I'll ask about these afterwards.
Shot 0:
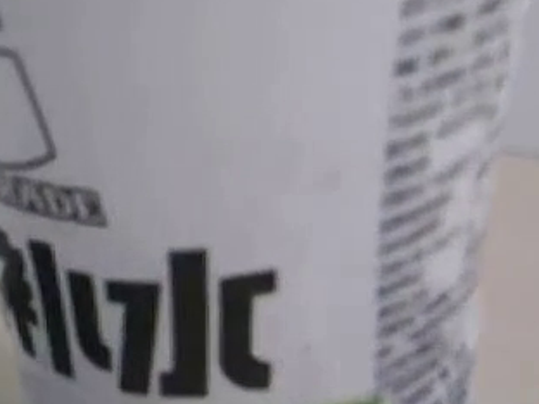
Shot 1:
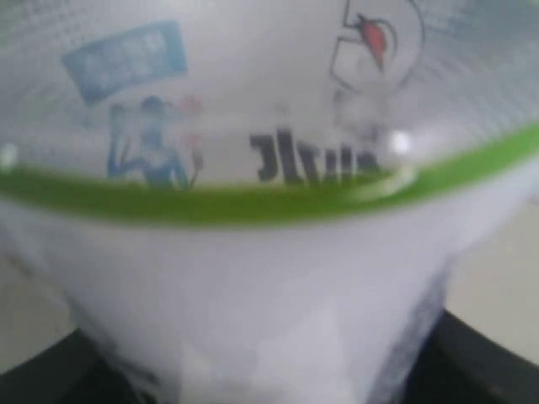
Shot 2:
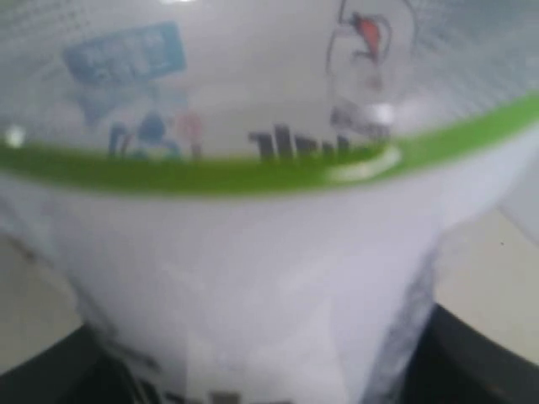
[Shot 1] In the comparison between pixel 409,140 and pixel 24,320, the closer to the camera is pixel 24,320.
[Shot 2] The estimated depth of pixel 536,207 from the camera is 29cm.
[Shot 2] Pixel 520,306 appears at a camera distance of 25cm.
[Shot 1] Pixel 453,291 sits 22cm from the camera.
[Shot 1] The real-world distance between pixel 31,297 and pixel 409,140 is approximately 25cm.
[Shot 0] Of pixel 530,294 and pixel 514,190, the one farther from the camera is pixel 514,190.
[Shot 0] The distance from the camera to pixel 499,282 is 26cm.
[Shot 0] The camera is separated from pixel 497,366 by 23cm.
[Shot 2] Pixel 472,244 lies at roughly 27cm from the camera.
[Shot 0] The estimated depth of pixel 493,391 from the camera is 22cm.
